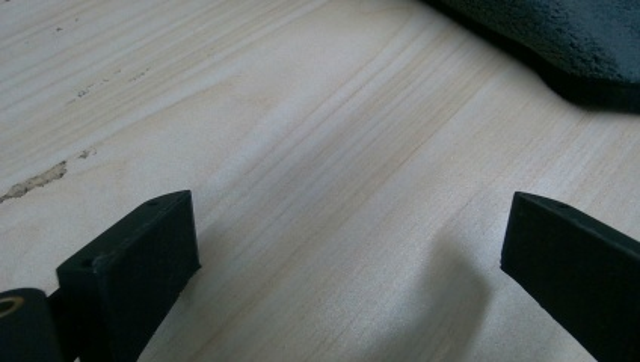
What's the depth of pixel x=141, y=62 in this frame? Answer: Looks like 12.6 centimetres.
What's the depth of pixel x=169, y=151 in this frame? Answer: Looks like 11.3 centimetres.
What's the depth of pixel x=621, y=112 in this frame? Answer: Looks like 13.4 centimetres.
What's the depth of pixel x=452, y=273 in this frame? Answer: Looks like 10.4 centimetres.
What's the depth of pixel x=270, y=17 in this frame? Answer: Looks like 14.0 centimetres.
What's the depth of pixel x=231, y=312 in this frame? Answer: Looks like 9.5 centimetres.
